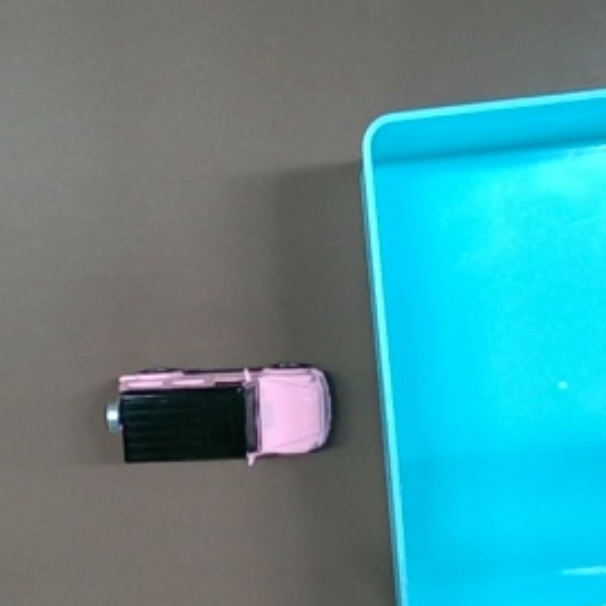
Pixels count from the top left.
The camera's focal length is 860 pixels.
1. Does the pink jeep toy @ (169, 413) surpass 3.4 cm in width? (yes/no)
yes
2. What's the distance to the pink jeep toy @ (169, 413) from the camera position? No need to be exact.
I'd estimate 19 in.
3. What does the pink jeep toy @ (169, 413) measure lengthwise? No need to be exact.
Probably 5 in.
